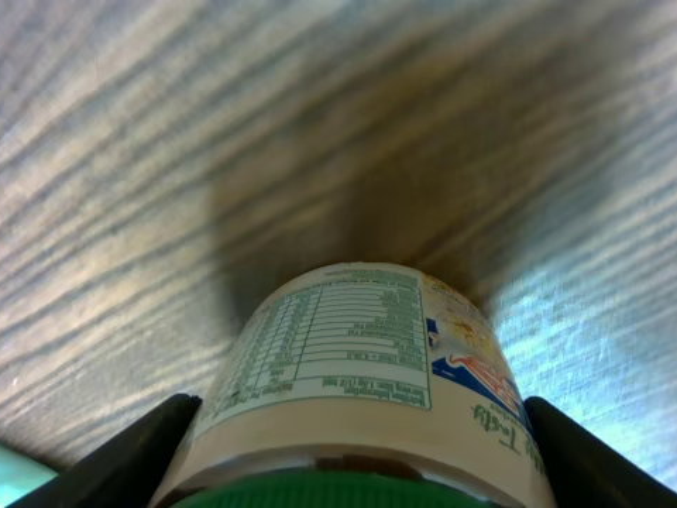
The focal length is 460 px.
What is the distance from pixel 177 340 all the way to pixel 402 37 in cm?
9.7

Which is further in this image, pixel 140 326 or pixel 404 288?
pixel 140 326

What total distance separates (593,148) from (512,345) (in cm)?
5.1

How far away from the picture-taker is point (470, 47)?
0.087m

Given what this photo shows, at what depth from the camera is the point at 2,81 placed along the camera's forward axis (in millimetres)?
105

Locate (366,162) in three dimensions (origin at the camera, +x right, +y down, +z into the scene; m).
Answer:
(0.006, -0.020, 0.100)

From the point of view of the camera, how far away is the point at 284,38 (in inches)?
3.62

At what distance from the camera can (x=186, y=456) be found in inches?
2.78

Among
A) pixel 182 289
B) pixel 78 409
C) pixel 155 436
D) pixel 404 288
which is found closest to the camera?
pixel 155 436

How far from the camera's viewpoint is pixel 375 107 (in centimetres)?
9.5

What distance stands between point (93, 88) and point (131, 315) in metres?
0.059

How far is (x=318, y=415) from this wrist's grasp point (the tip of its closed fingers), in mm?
31

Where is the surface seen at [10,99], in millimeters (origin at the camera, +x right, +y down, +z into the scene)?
(-74, -35, 106)

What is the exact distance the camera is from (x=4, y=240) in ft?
0.404

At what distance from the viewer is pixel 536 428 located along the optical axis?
81 millimetres

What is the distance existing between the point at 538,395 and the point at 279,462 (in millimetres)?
83

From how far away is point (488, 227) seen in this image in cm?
10.2

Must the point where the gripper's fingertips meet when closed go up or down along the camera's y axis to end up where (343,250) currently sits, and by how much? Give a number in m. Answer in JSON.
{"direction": "up", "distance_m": 0.035}

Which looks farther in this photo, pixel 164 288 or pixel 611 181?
pixel 164 288

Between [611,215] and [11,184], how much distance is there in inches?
5.56

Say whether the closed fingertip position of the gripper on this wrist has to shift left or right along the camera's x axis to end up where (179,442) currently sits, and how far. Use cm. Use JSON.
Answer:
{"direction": "left", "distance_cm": 3.3}

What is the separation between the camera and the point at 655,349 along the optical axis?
108mm

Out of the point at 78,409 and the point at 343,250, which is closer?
the point at 343,250

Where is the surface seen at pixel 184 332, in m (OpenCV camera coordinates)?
(-0.042, 0.021, 0.127)

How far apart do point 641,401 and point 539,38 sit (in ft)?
0.309

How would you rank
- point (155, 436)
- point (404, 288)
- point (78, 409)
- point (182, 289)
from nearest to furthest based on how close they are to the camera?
point (155, 436) → point (404, 288) → point (182, 289) → point (78, 409)

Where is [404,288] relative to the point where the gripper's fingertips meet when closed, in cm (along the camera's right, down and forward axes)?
(0.9, -2.7, 0.2)
